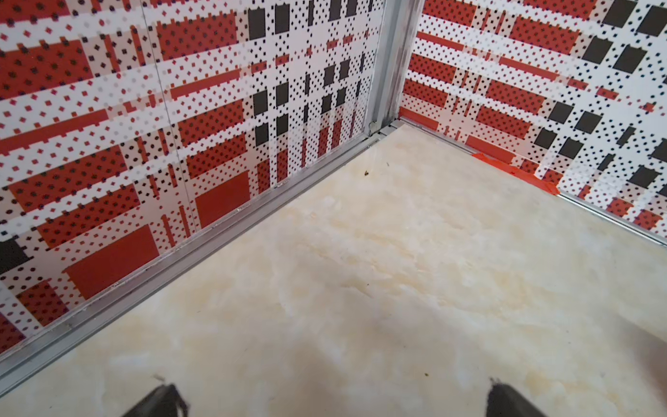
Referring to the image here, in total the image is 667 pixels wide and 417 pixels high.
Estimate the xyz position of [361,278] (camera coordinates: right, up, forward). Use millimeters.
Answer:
(24, -55, 272)

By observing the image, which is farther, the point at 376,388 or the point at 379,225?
the point at 379,225

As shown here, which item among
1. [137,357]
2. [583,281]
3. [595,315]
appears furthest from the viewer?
[583,281]

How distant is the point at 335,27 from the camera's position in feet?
1.222

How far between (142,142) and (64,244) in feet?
0.304

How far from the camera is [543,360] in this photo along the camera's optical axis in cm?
23.7

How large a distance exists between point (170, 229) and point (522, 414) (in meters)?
0.318

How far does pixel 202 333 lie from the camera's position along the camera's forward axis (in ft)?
0.734

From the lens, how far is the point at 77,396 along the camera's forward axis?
0.188 m

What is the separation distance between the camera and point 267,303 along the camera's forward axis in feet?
0.806

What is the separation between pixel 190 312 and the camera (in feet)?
0.767

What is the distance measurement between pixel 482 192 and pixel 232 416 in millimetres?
324

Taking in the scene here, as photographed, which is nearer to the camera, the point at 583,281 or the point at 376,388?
the point at 376,388

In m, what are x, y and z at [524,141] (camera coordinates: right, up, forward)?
(0.255, 0.083, 0.439)

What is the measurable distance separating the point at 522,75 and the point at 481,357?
1.086 ft

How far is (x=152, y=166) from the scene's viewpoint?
0.273m

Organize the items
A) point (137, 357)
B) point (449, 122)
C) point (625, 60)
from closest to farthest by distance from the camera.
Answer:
point (137, 357) < point (625, 60) < point (449, 122)

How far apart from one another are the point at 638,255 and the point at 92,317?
518 mm

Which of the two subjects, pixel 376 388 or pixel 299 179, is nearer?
pixel 376 388

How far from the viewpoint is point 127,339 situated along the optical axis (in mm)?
215

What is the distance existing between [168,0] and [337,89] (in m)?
0.236

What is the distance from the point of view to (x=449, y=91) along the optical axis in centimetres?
46.5

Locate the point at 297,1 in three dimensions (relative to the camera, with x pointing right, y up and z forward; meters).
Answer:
(-0.034, 0.183, 0.314)
